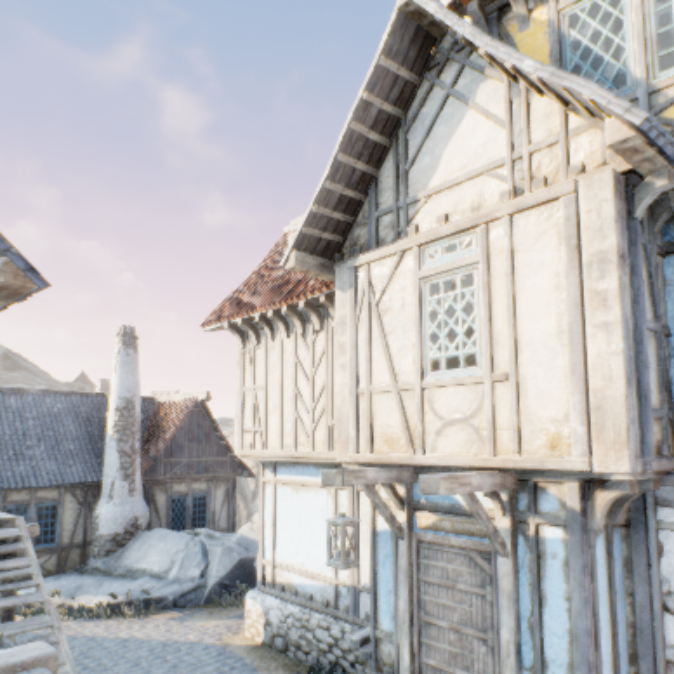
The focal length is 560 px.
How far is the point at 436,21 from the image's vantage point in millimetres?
7753

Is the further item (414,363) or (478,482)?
(414,363)

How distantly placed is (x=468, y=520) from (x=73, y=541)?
1472cm

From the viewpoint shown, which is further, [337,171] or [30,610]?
[30,610]

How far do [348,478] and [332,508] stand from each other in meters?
4.44

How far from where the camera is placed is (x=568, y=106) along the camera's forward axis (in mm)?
6509

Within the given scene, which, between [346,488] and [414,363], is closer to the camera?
[414,363]

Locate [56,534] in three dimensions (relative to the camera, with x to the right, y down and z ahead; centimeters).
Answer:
(-869, 613, 1625)

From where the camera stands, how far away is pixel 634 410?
18.2 ft

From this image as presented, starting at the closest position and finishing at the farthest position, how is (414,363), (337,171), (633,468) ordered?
(633,468) < (414,363) < (337,171)

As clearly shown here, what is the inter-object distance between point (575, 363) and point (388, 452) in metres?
2.74

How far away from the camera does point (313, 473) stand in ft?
36.5

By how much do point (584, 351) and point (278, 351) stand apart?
6838 millimetres

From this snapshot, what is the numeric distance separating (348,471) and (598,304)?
10.5 ft

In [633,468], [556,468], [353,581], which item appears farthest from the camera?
[353,581]

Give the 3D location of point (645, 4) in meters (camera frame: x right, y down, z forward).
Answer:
(3.28, -3.52, 6.51)

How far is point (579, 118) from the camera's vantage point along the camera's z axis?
254 inches

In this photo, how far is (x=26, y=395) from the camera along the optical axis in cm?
1804

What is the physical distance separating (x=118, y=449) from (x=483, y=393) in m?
13.9

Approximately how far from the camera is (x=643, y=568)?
6058 millimetres

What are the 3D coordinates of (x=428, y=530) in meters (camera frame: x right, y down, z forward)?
(1.17, 2.53, 7.07)

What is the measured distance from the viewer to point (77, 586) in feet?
46.5

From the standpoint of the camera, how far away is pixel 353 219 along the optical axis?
8.83 meters
